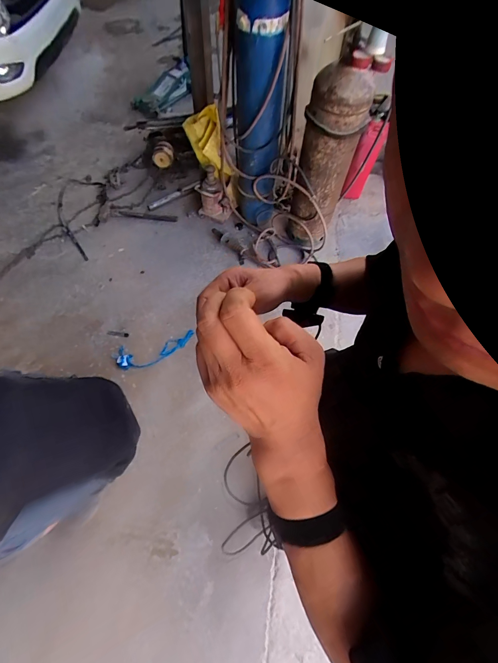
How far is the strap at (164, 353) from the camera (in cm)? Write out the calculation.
Edge pixels: (114, 358), (192, 338)
Real size ≈ 40.8 cm
Size in the image = sqrt((192 - 114)^2 + (358 - 338)^2) = 81 px
Focal length ≈ 310 px
Depth = focal length * real size / size in the image = 310 * 40.8 / 81 = 156.1 cm
